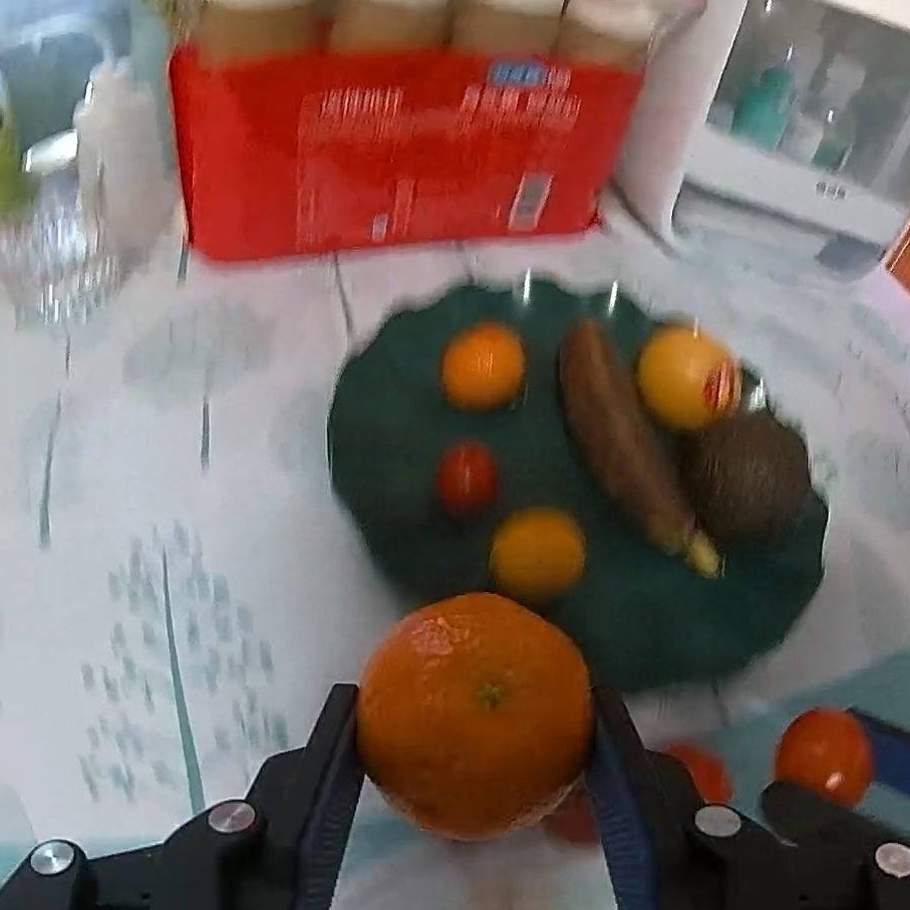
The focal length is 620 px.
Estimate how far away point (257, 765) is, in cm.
20.1
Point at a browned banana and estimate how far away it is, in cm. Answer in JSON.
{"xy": [625, 439], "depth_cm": 24.9}
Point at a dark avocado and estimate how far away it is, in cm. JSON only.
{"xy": [748, 481], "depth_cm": 23.5}
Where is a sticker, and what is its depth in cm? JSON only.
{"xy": [721, 384], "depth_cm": 27.7}
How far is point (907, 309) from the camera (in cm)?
48.3
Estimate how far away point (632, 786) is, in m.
0.084
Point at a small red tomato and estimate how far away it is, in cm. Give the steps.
Pixel: (469, 473)
Opposite edges: (460, 442), (473, 512)
Apparent size = sqrt((473 - 460)**2 + (512 - 442)**2) = 71 px
Physical size ~ 2.9 cm
Distance = focal length * physical size / apparent size = 620 * 2.9 / 71 = 25.3 cm
